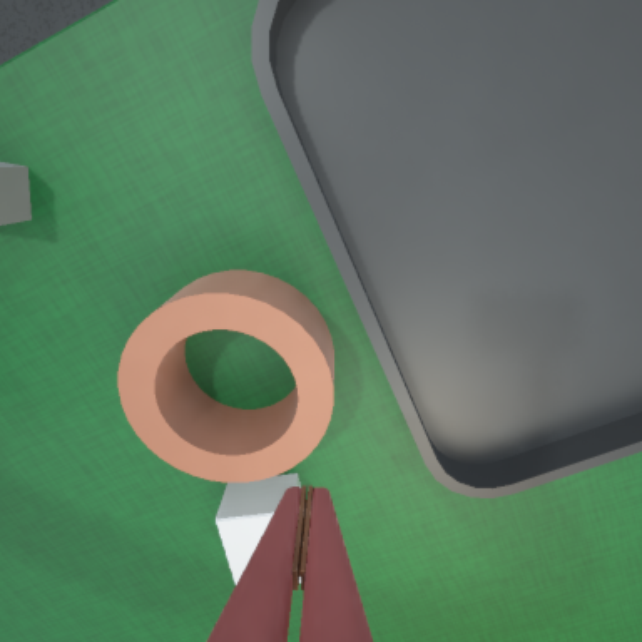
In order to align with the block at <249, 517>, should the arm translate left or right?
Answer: Left
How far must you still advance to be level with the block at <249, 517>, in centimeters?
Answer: ~10.3 cm
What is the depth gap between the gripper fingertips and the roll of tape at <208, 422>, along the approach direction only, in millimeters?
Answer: ~117 mm
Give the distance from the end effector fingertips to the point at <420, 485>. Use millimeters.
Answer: ~199 mm
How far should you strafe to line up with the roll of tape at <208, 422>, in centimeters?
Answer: Left 7.1 cm
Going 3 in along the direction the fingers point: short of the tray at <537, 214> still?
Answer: Yep
